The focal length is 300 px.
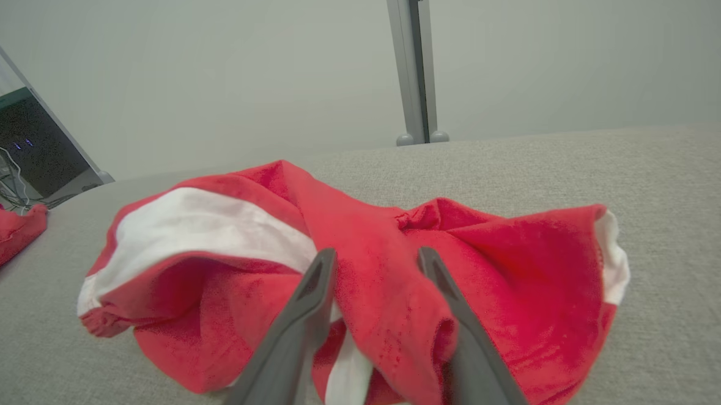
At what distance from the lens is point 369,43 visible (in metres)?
0.568

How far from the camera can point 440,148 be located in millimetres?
313

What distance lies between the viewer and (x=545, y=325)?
0.362 ft

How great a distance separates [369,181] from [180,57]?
0.623m

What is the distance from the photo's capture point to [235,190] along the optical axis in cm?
14.3

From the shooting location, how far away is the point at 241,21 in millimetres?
598

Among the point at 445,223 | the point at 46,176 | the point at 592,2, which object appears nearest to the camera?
the point at 445,223

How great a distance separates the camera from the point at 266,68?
0.641 m

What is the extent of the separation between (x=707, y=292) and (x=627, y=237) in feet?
0.142

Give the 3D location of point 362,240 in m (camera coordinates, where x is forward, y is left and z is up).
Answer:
(0.114, -0.001, -0.015)

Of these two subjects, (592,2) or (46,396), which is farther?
(592,2)

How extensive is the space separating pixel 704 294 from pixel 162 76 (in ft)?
2.946

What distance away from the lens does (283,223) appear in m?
0.138

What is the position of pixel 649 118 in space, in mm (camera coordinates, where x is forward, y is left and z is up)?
(511, -509, 151)

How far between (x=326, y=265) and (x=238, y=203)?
0.214 feet

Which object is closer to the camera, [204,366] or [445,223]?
[204,366]

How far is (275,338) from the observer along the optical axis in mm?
71

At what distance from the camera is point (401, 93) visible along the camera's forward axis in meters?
0.608

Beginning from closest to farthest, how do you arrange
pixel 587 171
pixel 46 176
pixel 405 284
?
pixel 405 284 < pixel 587 171 < pixel 46 176

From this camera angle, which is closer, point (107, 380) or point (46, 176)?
point (107, 380)

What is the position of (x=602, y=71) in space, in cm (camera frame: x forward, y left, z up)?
(49.5, -40.2, 21.9)

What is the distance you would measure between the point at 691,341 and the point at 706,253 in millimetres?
62

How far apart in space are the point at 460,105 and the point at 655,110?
333 millimetres
